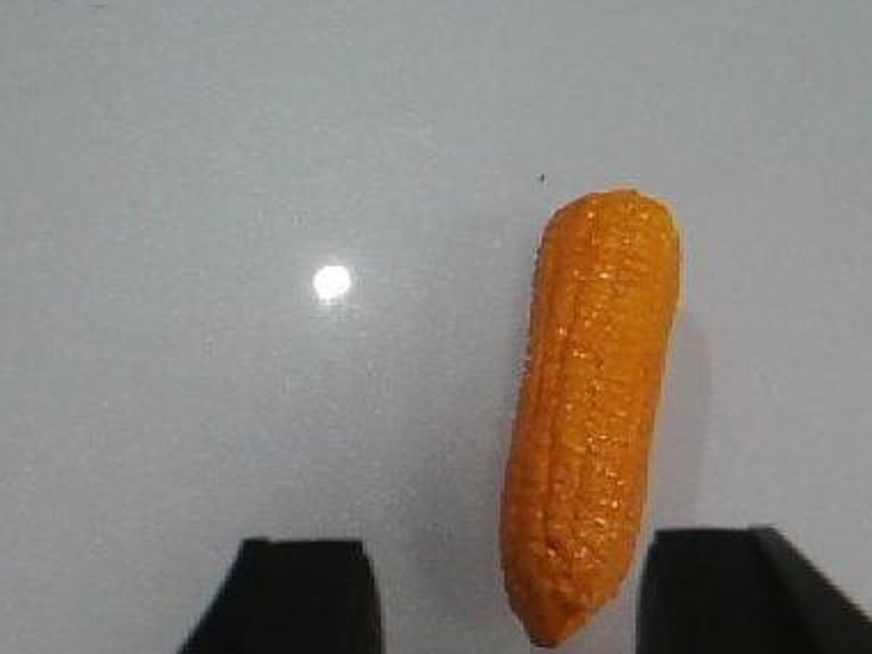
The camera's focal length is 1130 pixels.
(1) Tell me how wide the corn seen at (602,310) is. (Unit: cm) Number only.
Solution: 3.7
(2) Compute the real length of the corn seen at (602,310). (Unit: cm) Number only.
Solution: 13.4
(3) Find the distance between the corn seen at (602,310) and the camera. (Unit: cm) Number only.
Solution: 32.0
